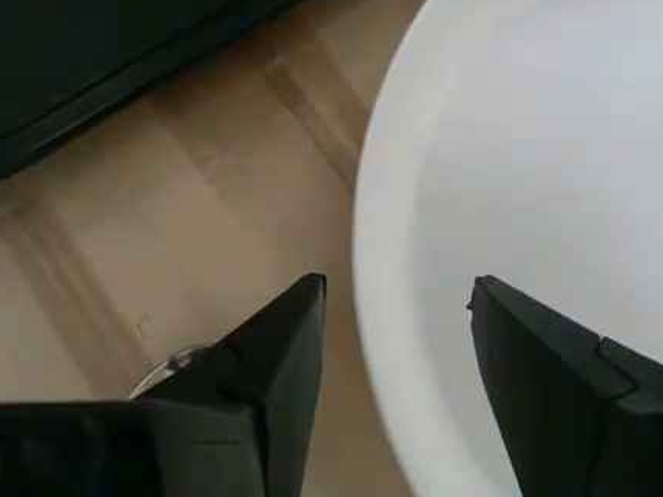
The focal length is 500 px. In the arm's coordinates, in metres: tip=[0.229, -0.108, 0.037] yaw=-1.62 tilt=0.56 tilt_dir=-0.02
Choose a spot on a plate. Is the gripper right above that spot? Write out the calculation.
Plate: at (608, 162)
Going straight down, the gripper lands at: (398, 309)
Error right in the picture ≈ 0.071 m
Error up in the picture ≈ 0.048 m
Picture right, in the arm's axes = (cos(yaw), sin(yaw)) = (cos(-1.62), sin(-1.62)) = (-0.049, -0.999)
Picture up, in the arm's axes = (-sin(yaw), cos(yaw)) = (0.999, -0.049)
Move = error right * picture right + error up * picture up = 0.071 * (-0.049, -0.999) + 0.048 * (0.999, -0.049) = (0.044, -0.073) m
Goal = tip + move = (0.229, -0.108) + (0.044, -0.073) = (0.273, -0.181) m
Distance to move = sqrt(0.044^2 + (-0.073)^2) = 0.085 m
Lined up (within 0.02 m)? 0.085 >= 0.02, so no
